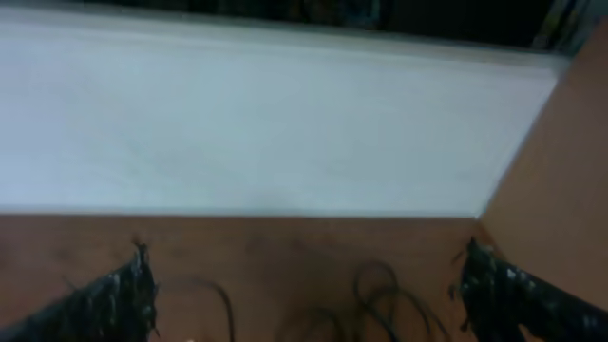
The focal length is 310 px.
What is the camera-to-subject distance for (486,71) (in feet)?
1.783

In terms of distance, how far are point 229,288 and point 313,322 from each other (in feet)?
0.510

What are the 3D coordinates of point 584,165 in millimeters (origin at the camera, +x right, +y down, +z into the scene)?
(479, -6, 516)

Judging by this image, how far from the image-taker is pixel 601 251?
1.616 ft

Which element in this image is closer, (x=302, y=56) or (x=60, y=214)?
(x=302, y=56)

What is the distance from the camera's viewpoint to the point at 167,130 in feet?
1.773

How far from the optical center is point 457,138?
62.1 centimetres

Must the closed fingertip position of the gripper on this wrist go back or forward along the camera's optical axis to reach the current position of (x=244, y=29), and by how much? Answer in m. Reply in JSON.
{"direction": "forward", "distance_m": 0.378}

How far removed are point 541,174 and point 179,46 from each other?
2.277 ft

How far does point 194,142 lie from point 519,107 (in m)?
0.623

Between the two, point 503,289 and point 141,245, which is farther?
point 141,245

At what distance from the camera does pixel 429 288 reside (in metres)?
0.584

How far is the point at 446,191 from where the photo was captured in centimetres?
70.6

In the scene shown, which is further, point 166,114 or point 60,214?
point 60,214

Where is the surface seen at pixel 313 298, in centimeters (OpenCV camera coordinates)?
(2.1, 22.6, 53.8)

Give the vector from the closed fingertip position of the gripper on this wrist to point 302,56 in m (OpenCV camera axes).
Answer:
(0.002, -0.216, 0.400)

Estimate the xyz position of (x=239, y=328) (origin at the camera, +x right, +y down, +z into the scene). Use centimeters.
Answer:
(-9.6, 25.0, 48.2)

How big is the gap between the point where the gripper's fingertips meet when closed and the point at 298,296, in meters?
0.482

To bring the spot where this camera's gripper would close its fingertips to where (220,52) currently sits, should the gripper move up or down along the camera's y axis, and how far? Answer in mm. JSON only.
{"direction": "up", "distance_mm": 216}

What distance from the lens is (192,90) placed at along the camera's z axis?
1.659ft

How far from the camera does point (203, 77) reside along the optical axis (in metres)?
0.496

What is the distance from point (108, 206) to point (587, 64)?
2.994ft

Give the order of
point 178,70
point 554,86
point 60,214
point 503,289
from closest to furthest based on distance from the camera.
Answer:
point 503,289 < point 178,70 < point 554,86 < point 60,214

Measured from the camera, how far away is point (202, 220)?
65.4cm

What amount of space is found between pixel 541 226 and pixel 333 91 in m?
0.484

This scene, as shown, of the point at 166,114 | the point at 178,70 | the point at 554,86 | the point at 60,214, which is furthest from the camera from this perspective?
the point at 60,214

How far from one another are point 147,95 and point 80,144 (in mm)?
163
